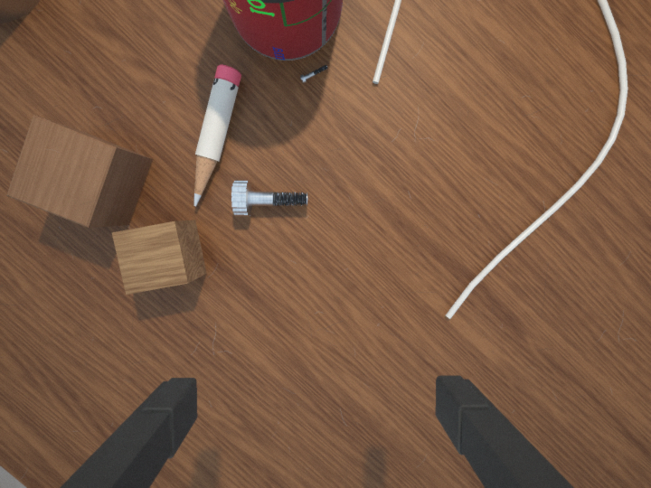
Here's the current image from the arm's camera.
**Question:** Depth to the block @ (159, 256), please. Answer in a sentence.
**Answer:** The block @ (159, 256) has a depth from the camera of 23 cm.

**Question:** Tell me the distance between the camera and the bolt @ (251, 198). Answer in a sentence.
**Answer:** Looking through the camera, the bolt @ (251, 198) is about 25 cm away.

**Question:** please estimate depth for the marker @ (215, 125)
Answer in a sentence.
**Answer:** The marker @ (215, 125) lies at roughly 25 cm from the camera.

**Question:** Quick one: depth of the surface at (460, 115)? Answer in a sentence.
**Answer:** In this image, the depth of the surface at (460, 115) is roughly 26 cm.

**Question:** Tell me how far into the scene the surface at (499, 295) sits, measured from the camera. Answer in a sentence.
**Answer:** Seen from the camera, the surface at (499, 295) lies at a depth of 27 cm.

**Question:** Give me the range from the camera to the surface at (174, 323). Answer in a sentence.
**Answer:** In camera coordinates, the surface at (174, 323) has a depth of 27 cm.

